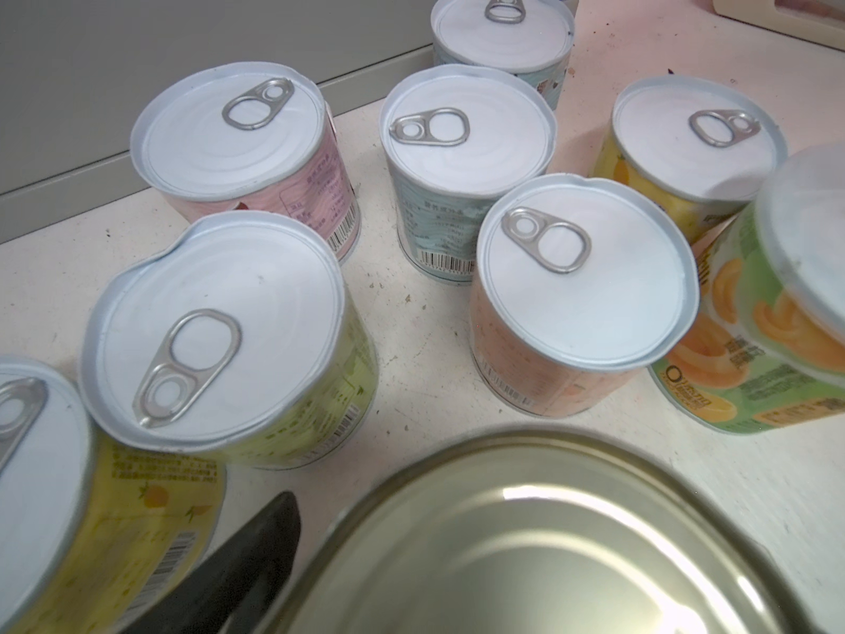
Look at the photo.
- how far do I still have to push forward to be even with the pink-labelled can near (234, 143)
In inches, please.
= 4
- State the lateral offset of the yellow can near (86, 518) with respect to the gripper tips. In inches, please. Count right as positive.
= -4
- Is the pink-labelled can near (234, 143) to your left, gripper-wise?
= Yep
- how far up or down should you move the gripper, in its own frame, to line up on the pink-labelled can near (234, 143) (inches)? Count up as positive.
= +3
